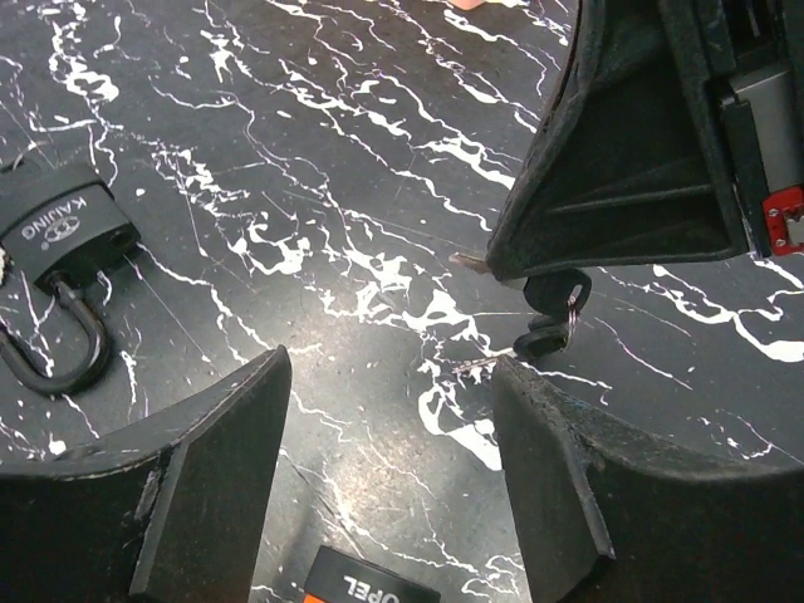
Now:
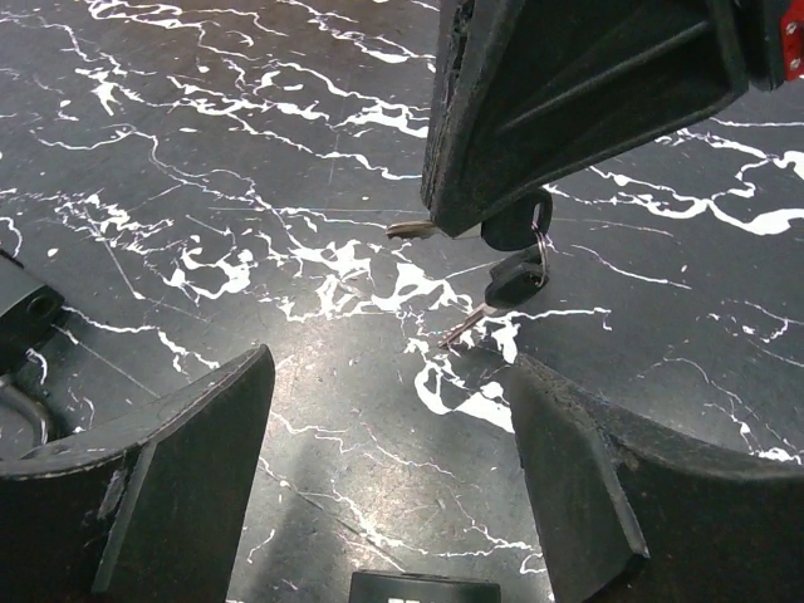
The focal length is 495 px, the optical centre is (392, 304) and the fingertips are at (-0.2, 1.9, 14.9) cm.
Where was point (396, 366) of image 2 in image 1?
[407, 380]
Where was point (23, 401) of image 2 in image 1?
[86, 315]
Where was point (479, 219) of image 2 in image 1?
[522, 274]
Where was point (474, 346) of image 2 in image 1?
[480, 382]
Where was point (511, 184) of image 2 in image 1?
[553, 256]
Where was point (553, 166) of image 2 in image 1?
[590, 255]
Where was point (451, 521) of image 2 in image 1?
[415, 529]
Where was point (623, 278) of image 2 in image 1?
[632, 361]
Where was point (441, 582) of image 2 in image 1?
[392, 575]
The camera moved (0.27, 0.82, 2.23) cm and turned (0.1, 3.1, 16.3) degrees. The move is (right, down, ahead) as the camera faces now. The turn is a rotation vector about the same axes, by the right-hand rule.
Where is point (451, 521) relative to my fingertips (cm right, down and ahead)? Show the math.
Match in image 1: (415, 529)
Lens distortion: small
Corrected for the turn = (415, 529) rotated by (-0.1, -3.1, -16.3) degrees = (451, 517)
Parallax in y = 517 - 521 = -4 px, too small to triangulate
Depth by eye ≈ 17.5 cm
Right of the camera = (x - centre x) * depth / focal length = (451 - 392) * 17.5 / 495 = 2.1 cm
Down from the camera = (y - centre y) * depth / focal length = (521 - 304) * 17.5 / 495 = 7.7 cm
Offset = (right, down, depth) - fingertips = (2.1, 7.7, 17.5) - (-0.2, 1.9, 14.9) = (2.3, 5.8, 2.6) cm
Between the fingers? no
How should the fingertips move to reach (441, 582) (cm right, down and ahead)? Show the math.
Match in image 1: (392, 575)
Lens distortion: small, but the shift is too small to rely on once the turn is undone
Depth by eye ≈ 14.4 cm
Right of the camera = (x - centre x) * depth / focal length = (441 - 392) * 14.4 / 495 = 1.4 cm
Down from the camera = (y - centre y) * depth / focal length = (582 - 304) * 14.4 / 495 = 8.1 cm
Offset = (right, down, depth) - fingertips = (1.4, 8.1, 14.4) - (-0.2, 1.9, 14.9) = (1.6, 6.2, -0.5) cm
Between the fingers? no
